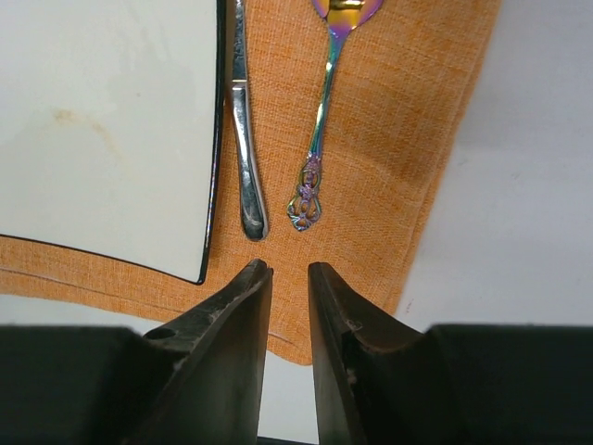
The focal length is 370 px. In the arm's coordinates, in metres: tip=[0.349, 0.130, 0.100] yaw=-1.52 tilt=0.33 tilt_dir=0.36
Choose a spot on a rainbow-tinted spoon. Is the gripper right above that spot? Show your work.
Rainbow-tinted spoon: pixel (324, 111)
Spot straight below the gripper: (303, 182)
Offset right in the image ≈ 0.010 m
Offset up in the image ≈ 0.043 m
Image right, in the arm's axes = (cos(yaw), sin(yaw)) = (cos(-1.52), sin(-1.52)) = (0.051, -0.999)
Image up, in the arm's axes = (-sin(yaw), cos(yaw)) = (0.999, 0.051)
Move = offset right * image right + offset up * image up = 0.010 * (0.051, -0.999) + 0.043 * (0.999, 0.051) = (0.043, -0.008) m
New position = tip + move = (0.349, 0.130) + (0.043, -0.008) = (0.392, 0.122) m
Length of the move = sqrt(0.043^2 + (-0.008)^2) = 0.044 m
Lined up (within 0.02 m)? 0.044 >= 0.02, so no
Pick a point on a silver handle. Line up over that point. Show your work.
Silver handle: pixel (246, 139)
Spot straight below the gripper: (303, 182)
Offset right in the image ≈ -0.033 m
Offset up in the image ≈ 0.025 m
Image right, in the arm's axes = (cos(yaw), sin(yaw)) = (cos(-1.52), sin(-1.52)) = (0.051, -0.999)
Image up, in the arm's axes = (-sin(yaw), cos(yaw)) = (0.999, 0.051)
Move = offset right * image right + offset up * image up = -0.033 * (0.051, -0.999) + 0.025 * (0.999, 0.051) = (0.023, 0.034) m
New position = tip + move = (0.349, 0.130) + (0.023, 0.034) = (0.372, 0.164) m
Length of the move = sqrt(0.023^2 + 0.034^2) = 0.041 m
Lined up to begin with (within 0.02 m)? 0.041 >= 0.02, so no
